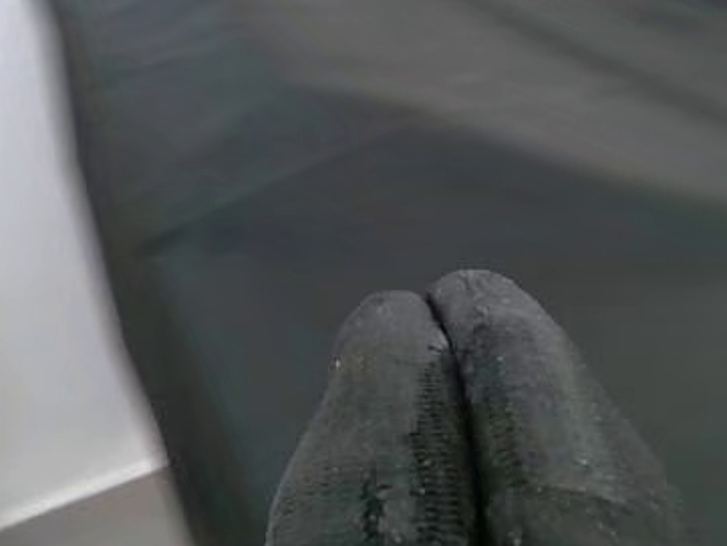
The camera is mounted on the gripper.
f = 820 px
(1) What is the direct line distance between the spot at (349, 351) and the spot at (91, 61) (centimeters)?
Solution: about 31.9 centimeters
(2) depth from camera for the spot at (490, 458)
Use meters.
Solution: about 0.066 meters
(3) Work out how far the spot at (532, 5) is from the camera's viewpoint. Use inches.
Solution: about 15.7 inches
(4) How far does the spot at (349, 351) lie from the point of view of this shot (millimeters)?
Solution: about 83 millimeters
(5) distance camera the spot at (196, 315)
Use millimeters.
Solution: about 229 millimeters
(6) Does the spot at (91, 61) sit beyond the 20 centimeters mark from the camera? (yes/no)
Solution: yes
